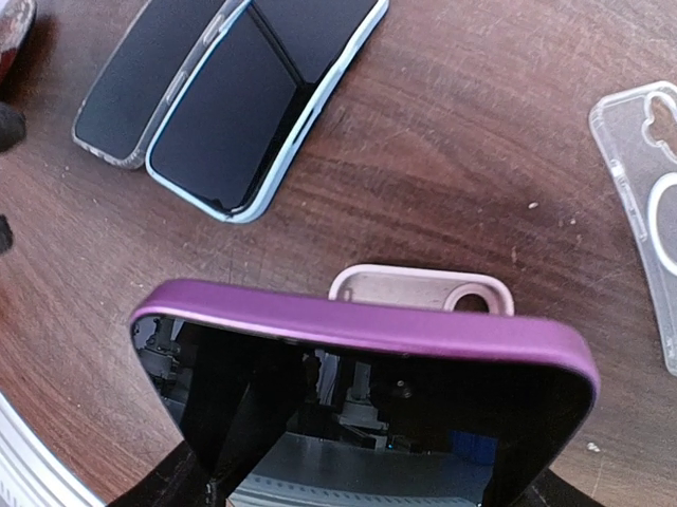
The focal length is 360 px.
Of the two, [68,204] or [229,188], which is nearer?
[229,188]

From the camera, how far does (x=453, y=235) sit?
0.150m

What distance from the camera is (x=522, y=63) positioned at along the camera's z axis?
153mm

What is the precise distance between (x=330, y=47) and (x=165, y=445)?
0.223 metres

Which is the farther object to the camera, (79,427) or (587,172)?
(79,427)

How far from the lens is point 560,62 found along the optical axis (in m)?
0.150

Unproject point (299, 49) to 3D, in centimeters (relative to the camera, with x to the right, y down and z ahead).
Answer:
(-2.2, -10.0, 15.8)

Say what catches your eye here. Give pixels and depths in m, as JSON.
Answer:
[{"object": "empty pink phone case", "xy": [418, 287], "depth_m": 0.147}]

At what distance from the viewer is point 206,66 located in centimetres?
16.5

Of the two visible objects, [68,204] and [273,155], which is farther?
[68,204]

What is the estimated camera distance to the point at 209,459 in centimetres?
6.7

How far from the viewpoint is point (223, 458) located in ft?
0.218

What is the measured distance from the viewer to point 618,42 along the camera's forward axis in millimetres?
145

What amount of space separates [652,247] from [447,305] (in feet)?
0.371

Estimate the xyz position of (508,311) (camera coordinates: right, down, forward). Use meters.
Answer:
(0.070, 0.026, 0.141)

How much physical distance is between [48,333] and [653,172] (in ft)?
1.221

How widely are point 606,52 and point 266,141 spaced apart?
7.79 inches

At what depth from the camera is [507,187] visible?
5.84 inches
